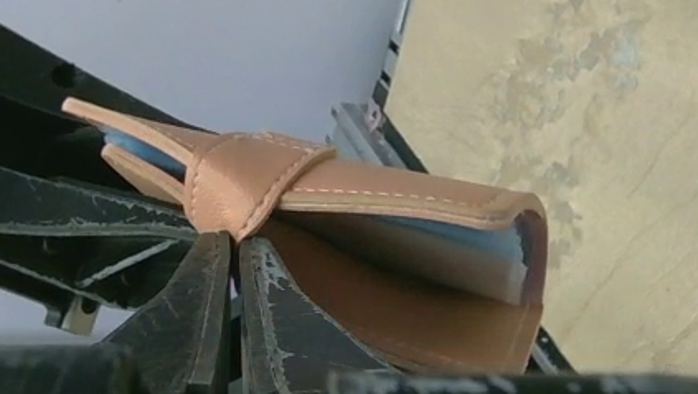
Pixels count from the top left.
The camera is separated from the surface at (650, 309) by 13.4 inches.
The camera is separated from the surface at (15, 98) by 7.5 inches.
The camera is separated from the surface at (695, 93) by 12.5 inches.
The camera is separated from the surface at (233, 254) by 5.1 inches.
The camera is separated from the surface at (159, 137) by 6.4 inches.
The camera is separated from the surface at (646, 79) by 13.5 inches.
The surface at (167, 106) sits 24.9 inches from the camera.
